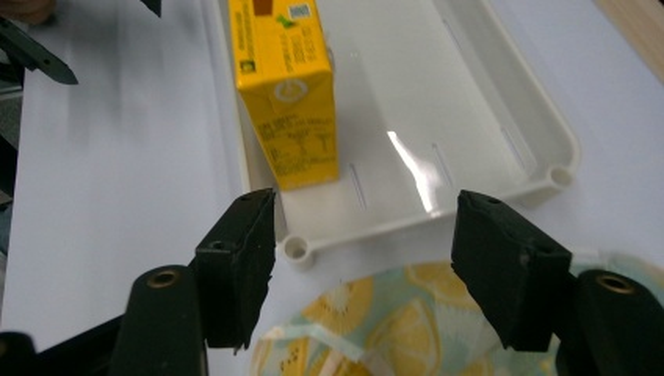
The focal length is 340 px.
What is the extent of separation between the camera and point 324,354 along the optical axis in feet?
0.565

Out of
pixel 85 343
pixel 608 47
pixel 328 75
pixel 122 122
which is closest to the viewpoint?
pixel 85 343

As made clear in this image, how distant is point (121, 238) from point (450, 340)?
8.24 inches

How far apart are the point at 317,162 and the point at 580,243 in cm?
17.8

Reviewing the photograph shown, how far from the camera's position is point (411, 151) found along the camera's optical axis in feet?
0.796

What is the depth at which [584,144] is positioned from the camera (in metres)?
0.249

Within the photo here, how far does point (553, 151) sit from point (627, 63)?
137 millimetres

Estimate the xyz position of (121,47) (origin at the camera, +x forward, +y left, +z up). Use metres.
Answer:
(0.293, 0.182, 0.123)

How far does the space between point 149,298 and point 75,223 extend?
0.220 m

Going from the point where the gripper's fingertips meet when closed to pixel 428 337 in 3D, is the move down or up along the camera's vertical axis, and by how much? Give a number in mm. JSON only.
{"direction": "down", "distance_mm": 53}

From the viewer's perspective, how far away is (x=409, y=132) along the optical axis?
249mm

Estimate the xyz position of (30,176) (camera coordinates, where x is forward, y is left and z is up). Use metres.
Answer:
(0.244, 0.217, 0.009)

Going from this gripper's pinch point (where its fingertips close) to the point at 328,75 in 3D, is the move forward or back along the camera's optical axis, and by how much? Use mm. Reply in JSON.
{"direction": "forward", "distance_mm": 33}

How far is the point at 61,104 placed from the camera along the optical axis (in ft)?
0.884

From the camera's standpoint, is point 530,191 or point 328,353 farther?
point 530,191

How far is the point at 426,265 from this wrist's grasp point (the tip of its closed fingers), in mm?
72

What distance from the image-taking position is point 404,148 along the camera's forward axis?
0.244 m

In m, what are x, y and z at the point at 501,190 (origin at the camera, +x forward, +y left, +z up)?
(0.229, -0.116, -0.001)

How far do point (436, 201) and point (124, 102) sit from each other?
0.824 feet

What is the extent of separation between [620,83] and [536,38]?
74mm

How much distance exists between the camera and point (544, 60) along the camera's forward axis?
27.9 cm

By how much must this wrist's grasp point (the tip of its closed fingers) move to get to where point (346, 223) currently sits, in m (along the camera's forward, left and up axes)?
(0.110, -0.002, -0.014)

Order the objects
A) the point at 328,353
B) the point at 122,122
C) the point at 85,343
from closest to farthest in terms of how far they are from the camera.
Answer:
the point at 85,343
the point at 328,353
the point at 122,122

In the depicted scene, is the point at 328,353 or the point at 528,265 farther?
the point at 328,353

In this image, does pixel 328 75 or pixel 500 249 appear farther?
pixel 328 75

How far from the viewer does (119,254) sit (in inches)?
8.69

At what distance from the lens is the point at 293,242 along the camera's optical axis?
0.185m
